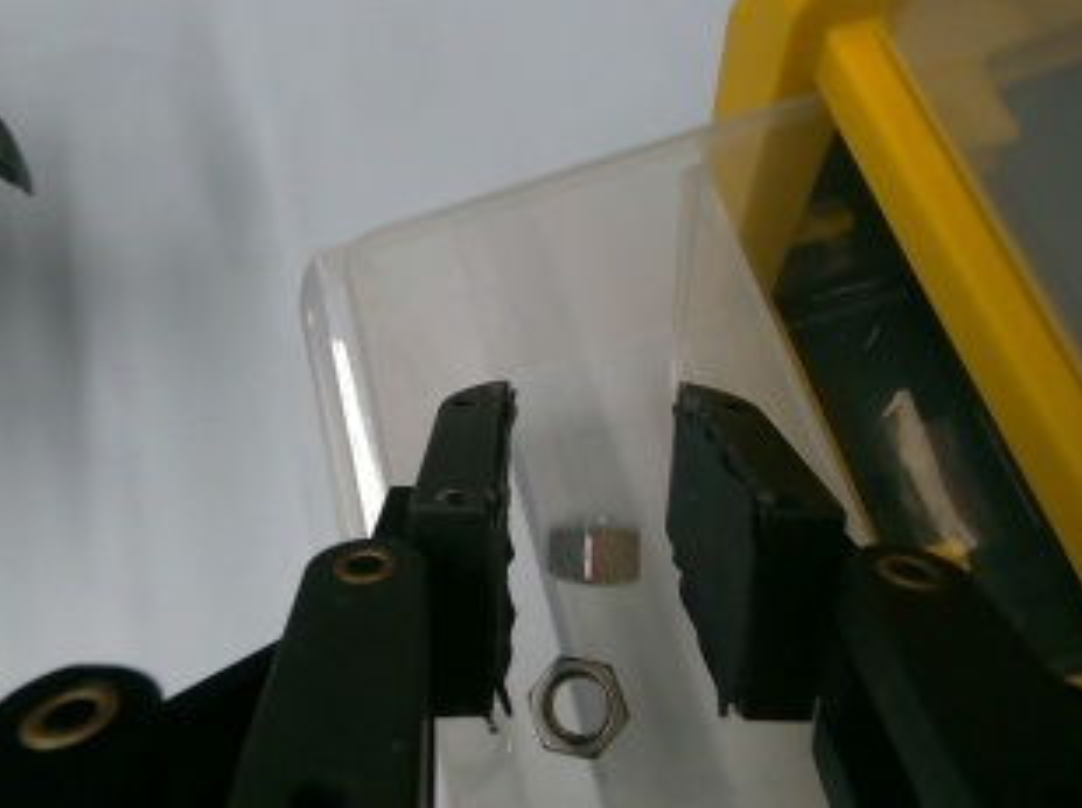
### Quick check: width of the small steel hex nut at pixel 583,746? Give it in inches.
0.8 inches

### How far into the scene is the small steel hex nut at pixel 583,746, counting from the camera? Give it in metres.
0.166 metres

